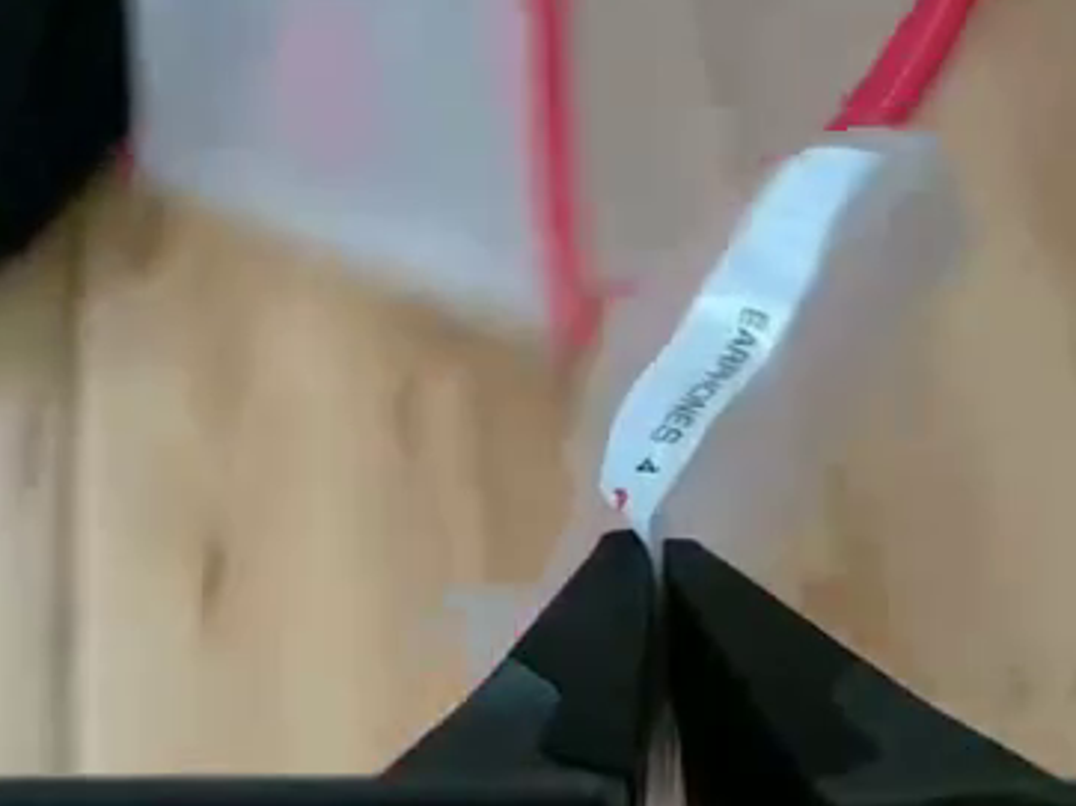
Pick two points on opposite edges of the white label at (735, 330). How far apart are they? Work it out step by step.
Real size ≈ 1.2 cm
Edges: (692, 304), (773, 354)
Size in the image = √((773 − 692)² + (354 − 304)²) = 95 px
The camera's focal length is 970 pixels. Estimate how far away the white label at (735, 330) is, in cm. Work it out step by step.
Depth = focal length × real size ÷ size in the image = 970 × 1.2 ÷ 95 = 12.3 cm
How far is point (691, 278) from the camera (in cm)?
25.8
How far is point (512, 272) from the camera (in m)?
0.28
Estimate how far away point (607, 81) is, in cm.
28.6
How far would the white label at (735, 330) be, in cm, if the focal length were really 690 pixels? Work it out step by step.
Depth = focal length × real size ÷ size in the image = 690 × 1.2 ÷ 95 = 8.7 cm
